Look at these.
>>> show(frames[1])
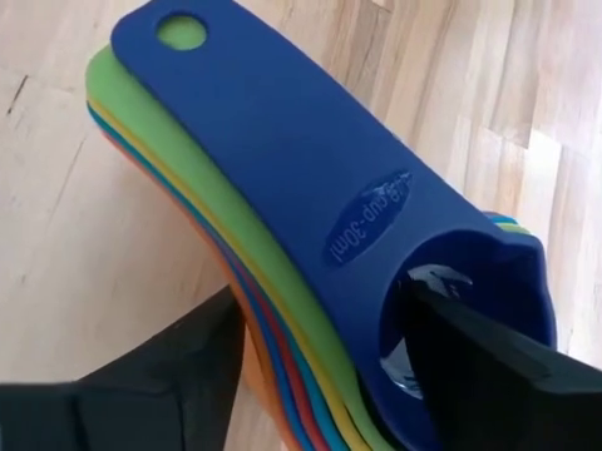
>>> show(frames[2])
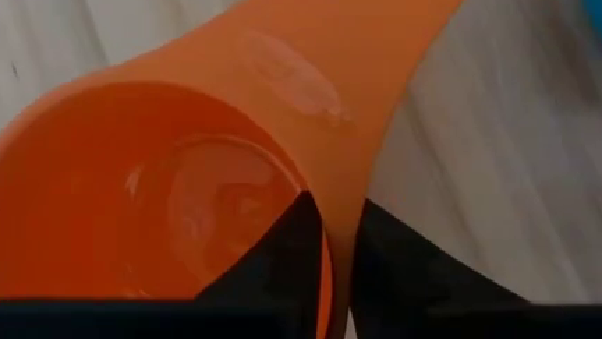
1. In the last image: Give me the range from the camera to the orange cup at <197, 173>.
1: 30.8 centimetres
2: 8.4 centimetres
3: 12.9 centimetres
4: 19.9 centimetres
3
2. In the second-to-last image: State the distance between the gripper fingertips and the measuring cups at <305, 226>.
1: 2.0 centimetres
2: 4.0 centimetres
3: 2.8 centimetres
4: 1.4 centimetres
2
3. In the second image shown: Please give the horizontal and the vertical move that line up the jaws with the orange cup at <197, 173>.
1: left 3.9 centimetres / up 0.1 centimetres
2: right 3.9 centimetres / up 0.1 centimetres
1
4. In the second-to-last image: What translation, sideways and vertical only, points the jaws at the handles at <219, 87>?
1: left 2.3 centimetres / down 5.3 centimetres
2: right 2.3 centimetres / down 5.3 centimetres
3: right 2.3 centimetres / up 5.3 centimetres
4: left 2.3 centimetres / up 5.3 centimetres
4
